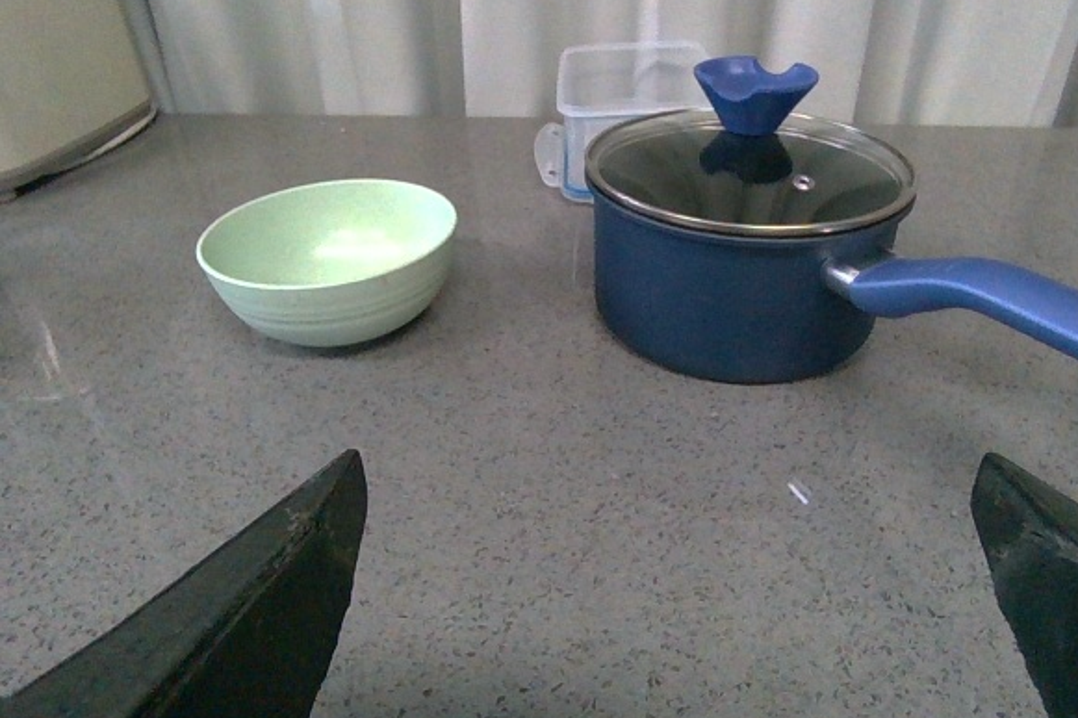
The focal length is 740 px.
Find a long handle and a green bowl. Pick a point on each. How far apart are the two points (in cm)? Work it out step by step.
Long handle: pixel (1021, 323), depth ~ 25.7 cm
Green bowl: pixel (331, 256), depth ~ 44.9 cm
Offset across the image ~ 31.2 cm
Depth offset = 44.9 - 25.7 = 19.2 cm
Total distance = sqrt(offset across the image**2 + depth offset**2) = sqrt(31.2**2 + 19.2**2) = 36.6 cm
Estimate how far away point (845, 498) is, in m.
0.302
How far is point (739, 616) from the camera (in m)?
0.254
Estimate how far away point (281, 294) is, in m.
0.348
